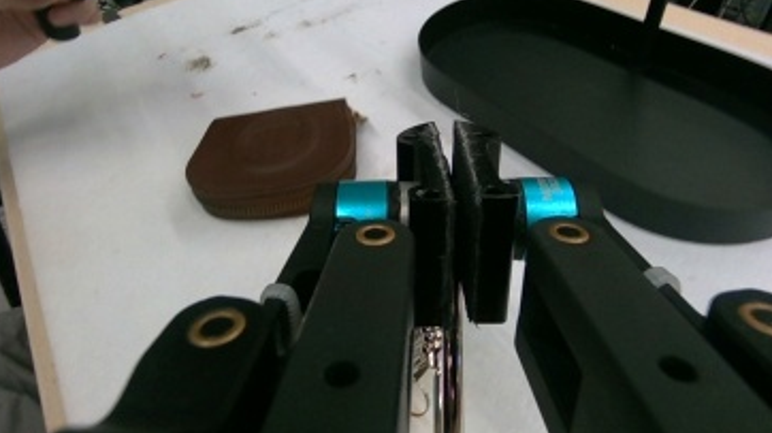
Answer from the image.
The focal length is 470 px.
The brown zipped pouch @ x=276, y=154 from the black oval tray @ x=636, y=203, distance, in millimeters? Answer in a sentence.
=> The distance from the brown zipped pouch @ x=276, y=154 to the black oval tray @ x=636, y=203 is 213 mm.
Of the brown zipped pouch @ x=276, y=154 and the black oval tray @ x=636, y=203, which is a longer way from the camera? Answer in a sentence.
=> Comparing how far the brown zipped pouch @ x=276, y=154 and the black oval tray @ x=636, y=203 are from the camera, the farther is the brown zipped pouch.
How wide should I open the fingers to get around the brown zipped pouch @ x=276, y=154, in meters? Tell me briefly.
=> The brown zipped pouch @ x=276, y=154 has a width of 0.107 m.
